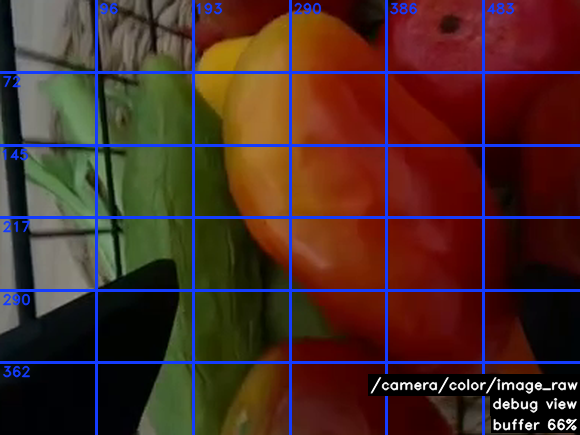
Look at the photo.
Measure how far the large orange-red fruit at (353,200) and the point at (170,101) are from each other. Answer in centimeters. 6.2
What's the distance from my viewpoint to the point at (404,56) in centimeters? 13.3
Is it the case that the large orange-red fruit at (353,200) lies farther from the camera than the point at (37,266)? nope
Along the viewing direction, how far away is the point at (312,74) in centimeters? 11.3
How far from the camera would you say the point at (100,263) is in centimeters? 28.6
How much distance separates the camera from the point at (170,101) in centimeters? 13.6
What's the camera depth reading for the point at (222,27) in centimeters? 18.8
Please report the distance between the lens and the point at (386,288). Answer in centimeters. 11.3
